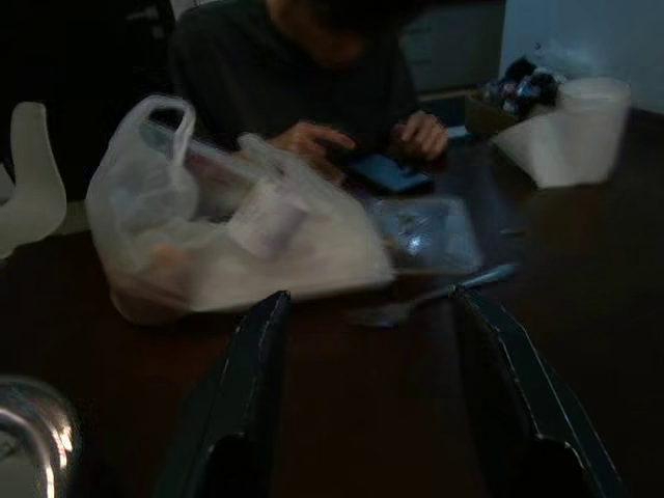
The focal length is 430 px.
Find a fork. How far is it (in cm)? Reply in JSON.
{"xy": [388, 315], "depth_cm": 36.5}
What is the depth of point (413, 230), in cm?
48.0
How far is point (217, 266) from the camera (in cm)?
35.9
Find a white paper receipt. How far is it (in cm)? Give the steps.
Position in the image: (273, 212)
Opposite edges: (246, 249), (290, 188)
Span in pixels = sqrt((290 - 246)^2 + (249 - 188)^2) = 75 px
Physical span ≈ 6.3 cm
Depth = focal length * physical span / span in pixels = 430 * 6.3 / 75 = 36.1 cm
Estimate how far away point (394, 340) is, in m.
0.339
